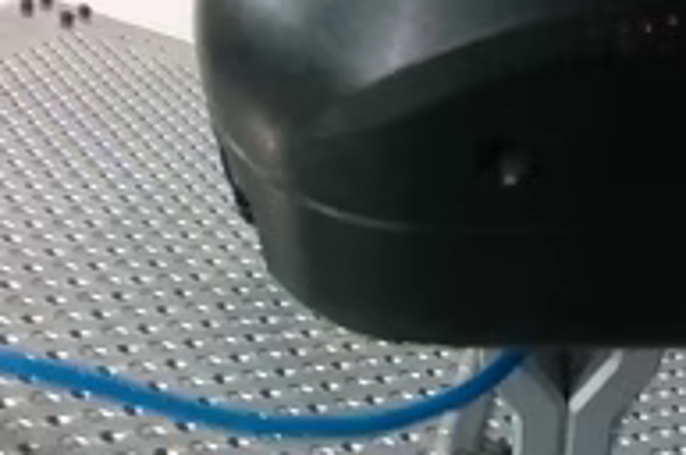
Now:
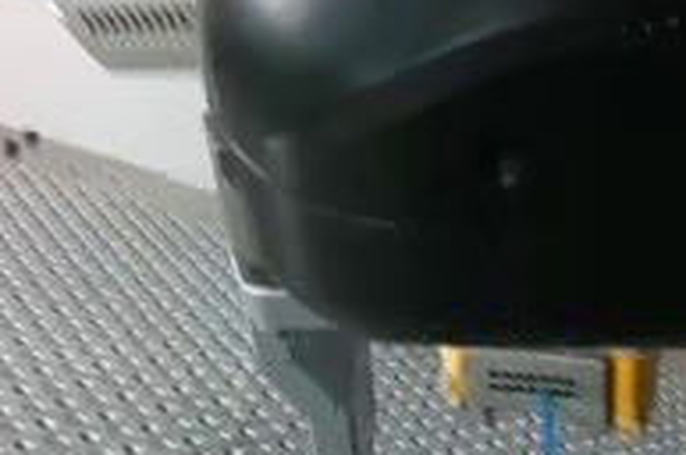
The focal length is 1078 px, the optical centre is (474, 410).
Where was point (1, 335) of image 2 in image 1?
[66, 148]
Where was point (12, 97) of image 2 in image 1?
hidden
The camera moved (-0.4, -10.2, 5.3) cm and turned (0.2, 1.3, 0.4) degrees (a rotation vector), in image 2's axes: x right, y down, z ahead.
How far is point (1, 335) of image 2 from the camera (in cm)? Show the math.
Match in image 1: (66, 148)
Lens distortion: small
Without the rotation = (66, 148) rotated by (-0.2, -1.3, -0.4) degrees = (36, 153)
Parallax in y = 153 - 335 = -182 px
Pixels from centre = 153 - 410 = -257 px
Depth = (focal length · move down - pixels from centre · move ahead) / parallax = (1078 · (-10.2) - (-257) · 5.3) / (-182) = (-10995.6 - (-1362.1)) / (-182) = -9633.5 / (-182) = 52.9 cm
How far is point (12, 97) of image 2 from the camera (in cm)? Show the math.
Match in image 1: hidden, so can't triangulate
Depth ≈ 116.6 cm
